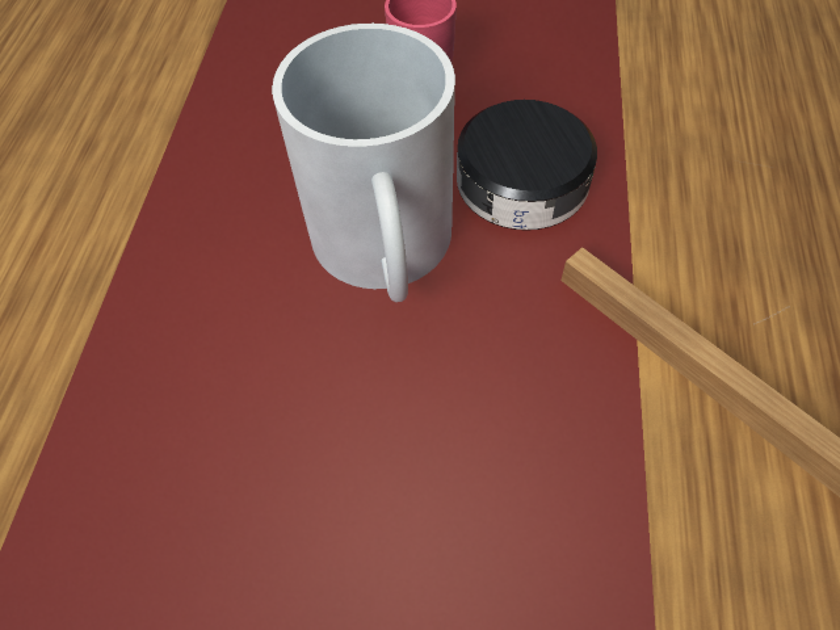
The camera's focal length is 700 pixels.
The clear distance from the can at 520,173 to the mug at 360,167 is 0.011 meters.
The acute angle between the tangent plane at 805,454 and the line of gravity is 0°.
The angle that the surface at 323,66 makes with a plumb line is 0°.
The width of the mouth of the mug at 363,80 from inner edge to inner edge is 0.080 meters.
